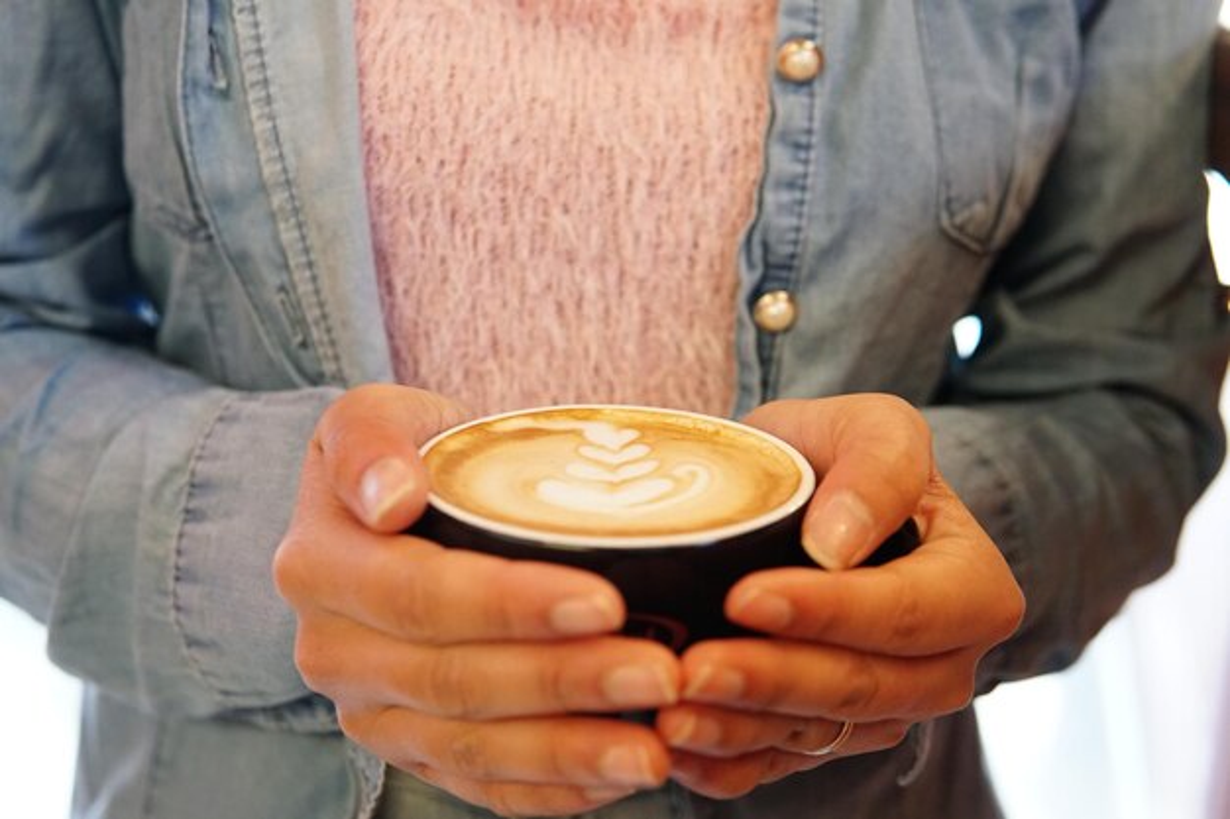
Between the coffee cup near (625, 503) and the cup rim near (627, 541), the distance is 33mm.
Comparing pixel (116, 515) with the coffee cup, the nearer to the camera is the coffee cup.
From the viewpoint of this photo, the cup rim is 495mm away.
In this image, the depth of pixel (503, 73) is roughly 683mm.
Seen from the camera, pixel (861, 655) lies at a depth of 528mm.
